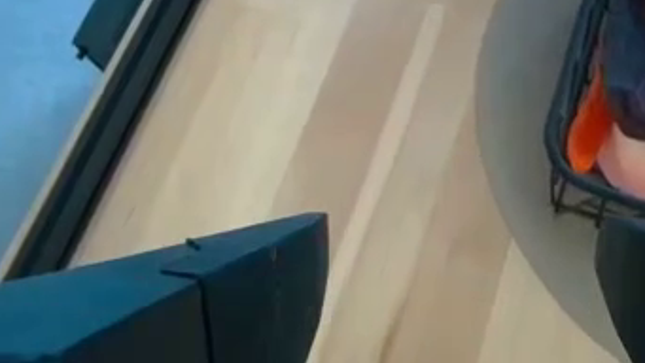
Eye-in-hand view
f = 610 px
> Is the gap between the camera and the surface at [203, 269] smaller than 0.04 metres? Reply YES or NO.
NO
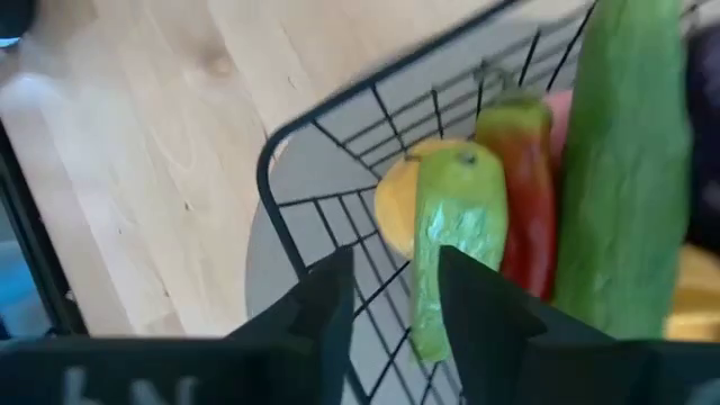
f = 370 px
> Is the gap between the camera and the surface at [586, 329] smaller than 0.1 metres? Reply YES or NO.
YES
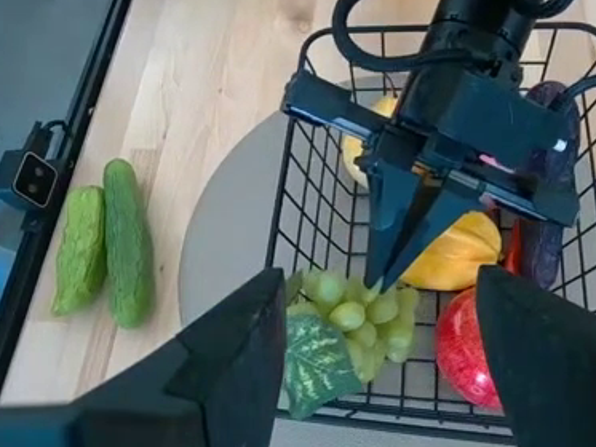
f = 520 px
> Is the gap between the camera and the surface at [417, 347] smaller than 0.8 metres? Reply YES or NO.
YES
